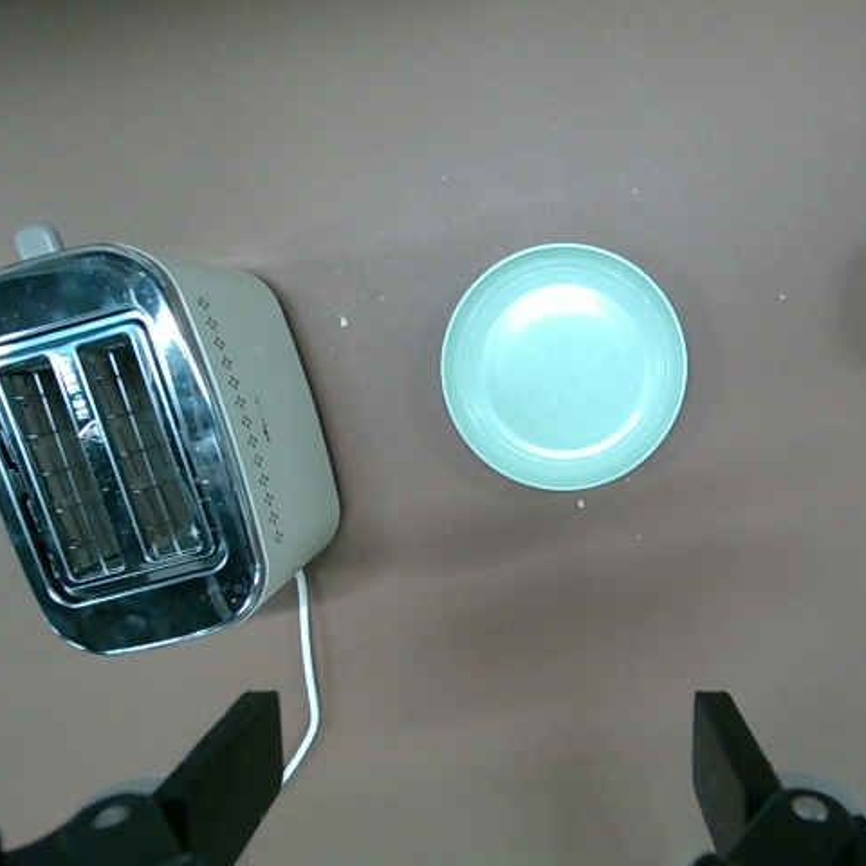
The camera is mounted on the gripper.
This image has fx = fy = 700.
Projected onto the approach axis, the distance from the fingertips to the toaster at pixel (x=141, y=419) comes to 27.4 cm.
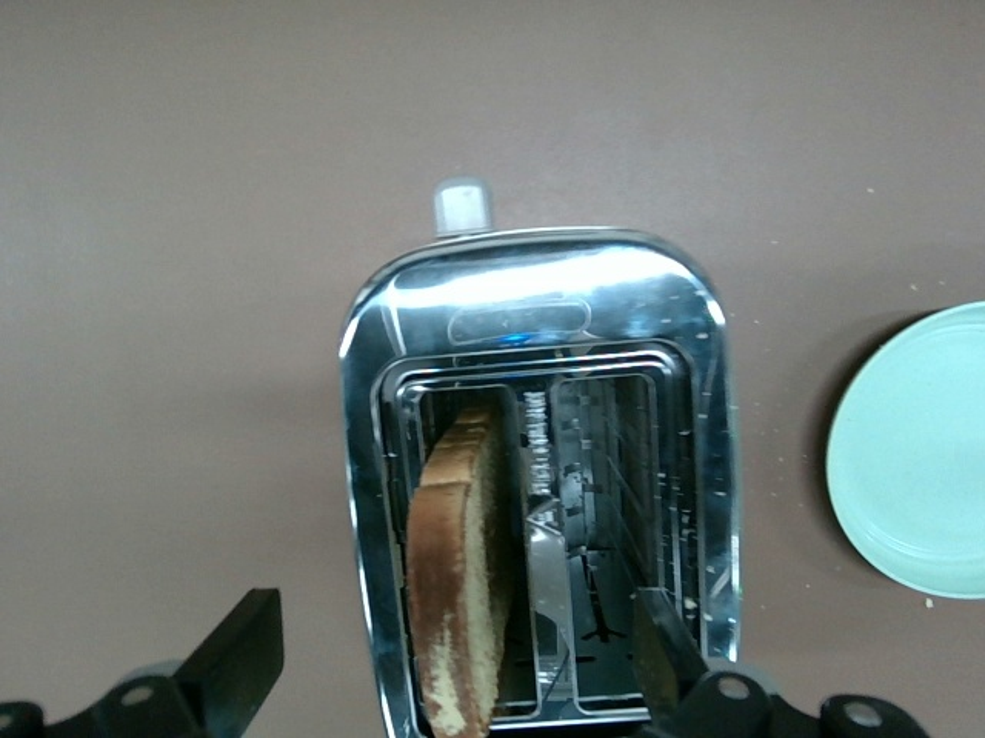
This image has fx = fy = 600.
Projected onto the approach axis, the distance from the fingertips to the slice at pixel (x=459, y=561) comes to 2.7 cm.
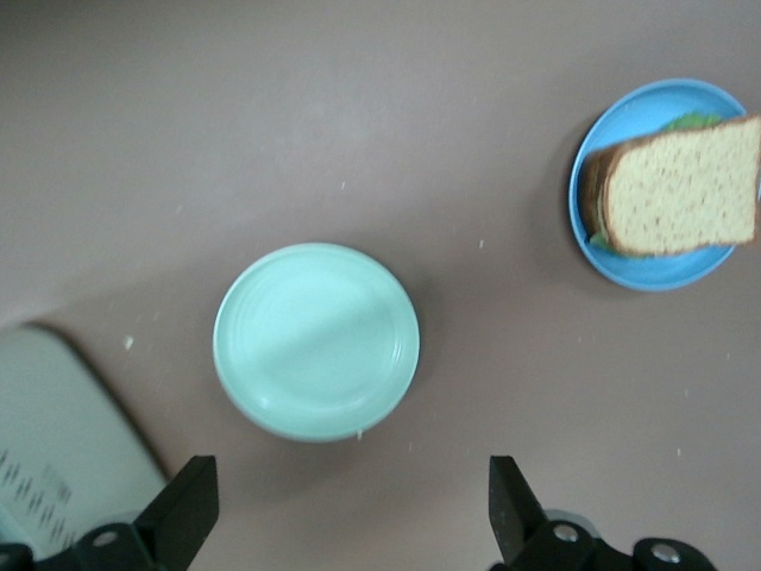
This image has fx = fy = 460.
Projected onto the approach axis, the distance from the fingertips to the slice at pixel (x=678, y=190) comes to 25.4 cm.
